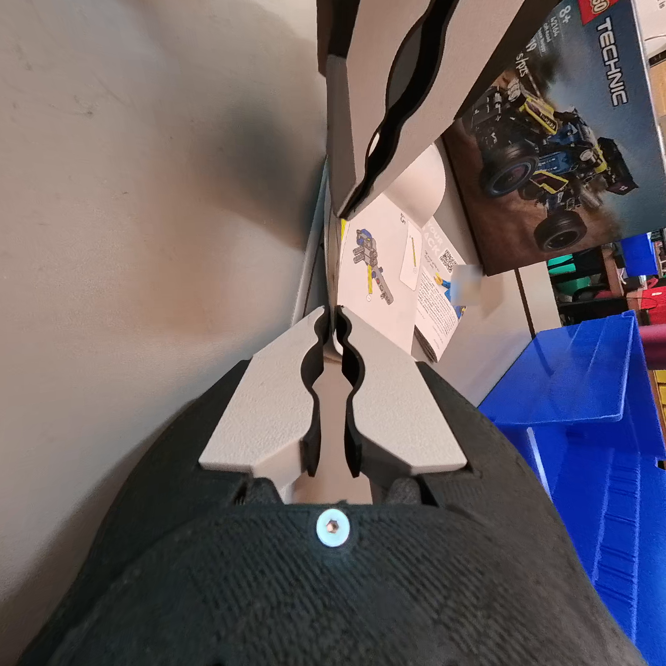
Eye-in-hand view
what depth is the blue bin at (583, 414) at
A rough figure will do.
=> 20 centimeters
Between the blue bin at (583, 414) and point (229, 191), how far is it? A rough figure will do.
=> 27 centimeters
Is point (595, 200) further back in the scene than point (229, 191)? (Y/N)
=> Y
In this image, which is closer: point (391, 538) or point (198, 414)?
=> Point (391, 538)
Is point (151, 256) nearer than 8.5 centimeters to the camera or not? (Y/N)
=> N
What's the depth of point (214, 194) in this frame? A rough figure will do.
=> 14 centimeters
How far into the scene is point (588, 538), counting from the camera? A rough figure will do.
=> 30 centimeters
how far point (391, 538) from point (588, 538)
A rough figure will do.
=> 41 centimeters
